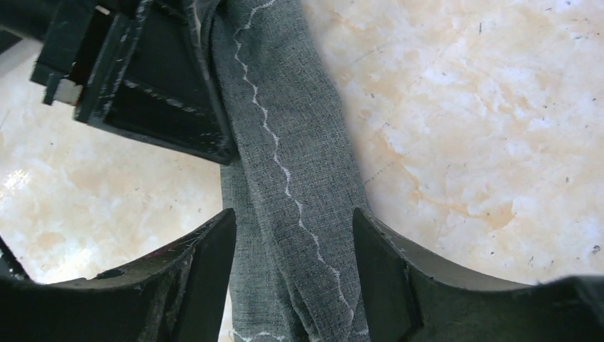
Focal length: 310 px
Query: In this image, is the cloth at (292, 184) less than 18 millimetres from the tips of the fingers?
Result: no
